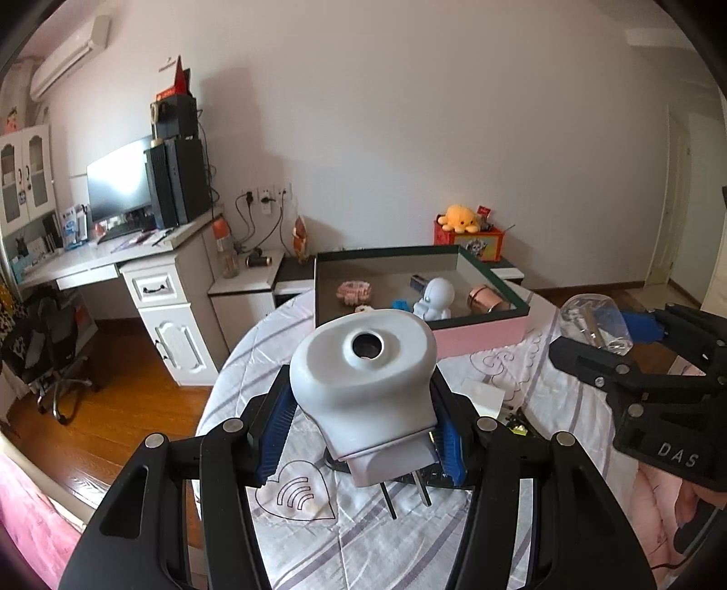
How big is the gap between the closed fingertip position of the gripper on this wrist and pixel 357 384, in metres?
0.052

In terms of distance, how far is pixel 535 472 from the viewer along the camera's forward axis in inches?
2.32

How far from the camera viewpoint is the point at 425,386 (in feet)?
0.281

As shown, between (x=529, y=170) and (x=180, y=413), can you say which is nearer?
(x=180, y=413)

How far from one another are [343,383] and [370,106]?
137.3 cm

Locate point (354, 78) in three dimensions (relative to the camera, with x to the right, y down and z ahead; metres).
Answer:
(-0.011, -1.027, 1.013)

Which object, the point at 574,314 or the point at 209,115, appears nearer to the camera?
the point at 574,314

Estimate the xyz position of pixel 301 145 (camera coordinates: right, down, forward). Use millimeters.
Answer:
(-256, -720, 1157)

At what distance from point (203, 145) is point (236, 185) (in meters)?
0.286

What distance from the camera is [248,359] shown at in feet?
1.103

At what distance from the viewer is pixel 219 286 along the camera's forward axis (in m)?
1.114

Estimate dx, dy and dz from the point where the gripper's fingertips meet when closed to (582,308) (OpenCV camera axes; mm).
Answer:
(139, -29, 0)

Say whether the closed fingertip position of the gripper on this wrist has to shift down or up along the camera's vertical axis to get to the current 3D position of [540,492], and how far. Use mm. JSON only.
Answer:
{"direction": "down", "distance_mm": 21}

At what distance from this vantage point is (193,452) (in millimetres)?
66

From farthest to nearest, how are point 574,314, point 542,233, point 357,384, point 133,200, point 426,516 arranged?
point 542,233 → point 133,200 → point 426,516 → point 574,314 → point 357,384

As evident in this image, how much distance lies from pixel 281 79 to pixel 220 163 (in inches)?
20.06

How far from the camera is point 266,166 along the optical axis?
118.8 cm

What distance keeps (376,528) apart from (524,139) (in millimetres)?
1758

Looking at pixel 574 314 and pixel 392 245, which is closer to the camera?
pixel 574 314

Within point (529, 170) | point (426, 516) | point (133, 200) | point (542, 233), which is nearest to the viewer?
point (426, 516)

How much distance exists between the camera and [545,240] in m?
1.513

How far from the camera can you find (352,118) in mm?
1115

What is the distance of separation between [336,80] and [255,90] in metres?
0.385

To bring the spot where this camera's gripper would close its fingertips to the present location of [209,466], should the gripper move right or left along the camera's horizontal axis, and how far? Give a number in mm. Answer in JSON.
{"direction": "left", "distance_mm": 38}

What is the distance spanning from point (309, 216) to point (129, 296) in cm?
137.5

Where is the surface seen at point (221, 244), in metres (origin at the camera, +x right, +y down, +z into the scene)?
(-0.569, -0.227, 1.075)

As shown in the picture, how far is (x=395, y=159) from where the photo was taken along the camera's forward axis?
123.5 centimetres
